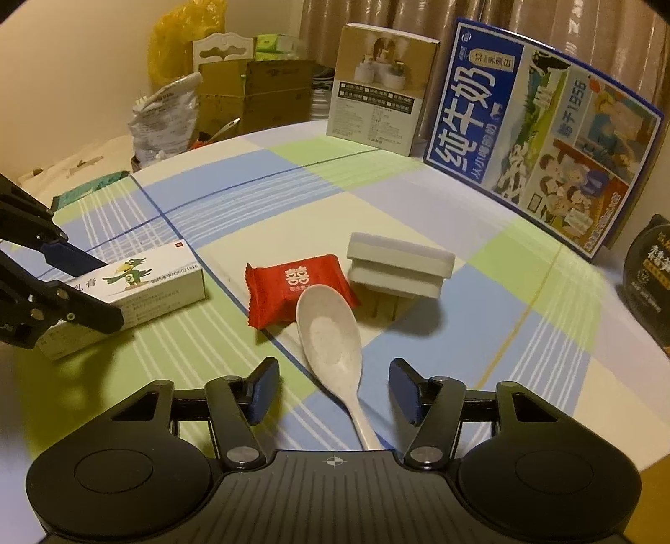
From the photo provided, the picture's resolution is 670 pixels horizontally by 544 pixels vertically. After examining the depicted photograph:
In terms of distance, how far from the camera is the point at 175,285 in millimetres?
179

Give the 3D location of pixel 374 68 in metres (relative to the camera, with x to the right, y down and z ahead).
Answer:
(0.055, -0.301, 0.347)

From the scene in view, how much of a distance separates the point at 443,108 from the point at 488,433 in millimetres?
381

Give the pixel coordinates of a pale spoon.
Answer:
(331,334)

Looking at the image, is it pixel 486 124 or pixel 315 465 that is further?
pixel 486 124

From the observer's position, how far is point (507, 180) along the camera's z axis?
0.341 meters

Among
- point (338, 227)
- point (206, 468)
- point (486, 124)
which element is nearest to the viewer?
point (206, 468)

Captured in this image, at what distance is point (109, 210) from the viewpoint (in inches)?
10.07

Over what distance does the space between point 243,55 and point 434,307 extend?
4.721 ft

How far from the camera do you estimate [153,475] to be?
0.146 ft

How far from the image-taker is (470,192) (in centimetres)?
37.2

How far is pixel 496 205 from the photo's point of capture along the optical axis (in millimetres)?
357

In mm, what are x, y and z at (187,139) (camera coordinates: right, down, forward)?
(-493, -502, 887)

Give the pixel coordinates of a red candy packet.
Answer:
(297, 289)

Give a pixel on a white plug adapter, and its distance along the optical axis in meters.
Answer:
(398, 268), 0.172 meters

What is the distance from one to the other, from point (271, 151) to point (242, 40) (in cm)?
117.8

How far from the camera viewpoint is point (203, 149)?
1.206 ft

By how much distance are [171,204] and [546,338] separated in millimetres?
356

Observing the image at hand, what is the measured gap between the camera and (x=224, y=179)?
31.2cm

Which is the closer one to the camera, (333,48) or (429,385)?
(429,385)
